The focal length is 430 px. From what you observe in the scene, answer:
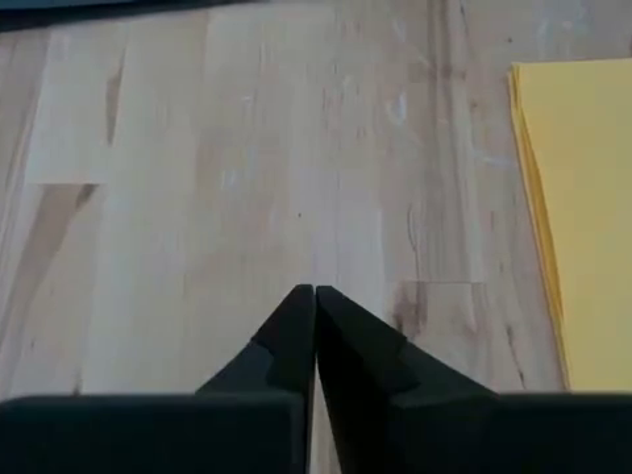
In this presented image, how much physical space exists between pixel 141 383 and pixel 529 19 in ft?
0.840

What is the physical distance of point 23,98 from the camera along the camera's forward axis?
21.3 centimetres

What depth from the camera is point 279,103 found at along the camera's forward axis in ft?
0.698

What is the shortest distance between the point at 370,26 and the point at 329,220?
0.352ft

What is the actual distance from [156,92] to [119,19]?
0.178ft

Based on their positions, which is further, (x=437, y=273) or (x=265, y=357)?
(x=437, y=273)

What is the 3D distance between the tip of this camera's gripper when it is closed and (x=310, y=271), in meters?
0.082

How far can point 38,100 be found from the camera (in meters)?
0.213

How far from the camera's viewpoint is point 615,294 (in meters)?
0.185

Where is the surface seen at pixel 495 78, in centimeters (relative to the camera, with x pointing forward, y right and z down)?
(21.6, 8.7, -7.8)

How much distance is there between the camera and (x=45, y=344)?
18.1cm

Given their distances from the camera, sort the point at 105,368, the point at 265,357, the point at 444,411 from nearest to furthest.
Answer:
the point at 444,411 < the point at 265,357 < the point at 105,368

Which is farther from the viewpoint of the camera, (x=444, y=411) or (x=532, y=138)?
(x=532, y=138)

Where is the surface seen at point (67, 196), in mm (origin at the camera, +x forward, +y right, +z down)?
(199, -122, -20)

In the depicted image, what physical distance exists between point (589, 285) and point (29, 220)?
254 millimetres

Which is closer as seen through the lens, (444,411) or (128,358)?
(444,411)

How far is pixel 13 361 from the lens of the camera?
17.9 cm

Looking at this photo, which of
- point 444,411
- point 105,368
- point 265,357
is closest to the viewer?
point 444,411

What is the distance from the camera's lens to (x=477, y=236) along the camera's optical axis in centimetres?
19.6

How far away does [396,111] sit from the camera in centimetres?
21.1

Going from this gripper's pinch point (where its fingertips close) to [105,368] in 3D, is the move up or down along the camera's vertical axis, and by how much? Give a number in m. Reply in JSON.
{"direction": "down", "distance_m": 0.039}

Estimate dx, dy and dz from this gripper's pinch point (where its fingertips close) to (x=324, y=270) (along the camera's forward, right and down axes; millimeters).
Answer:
(82, 3, -4)

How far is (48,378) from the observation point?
0.177 meters

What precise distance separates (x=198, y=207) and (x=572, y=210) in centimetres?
16.7

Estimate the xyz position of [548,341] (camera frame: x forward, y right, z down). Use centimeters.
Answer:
(18.4, 9.5, 4.3)

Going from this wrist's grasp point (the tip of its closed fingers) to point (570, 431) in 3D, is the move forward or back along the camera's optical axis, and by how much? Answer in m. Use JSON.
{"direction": "back", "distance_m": 0.073}

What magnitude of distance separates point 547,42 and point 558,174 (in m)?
0.072
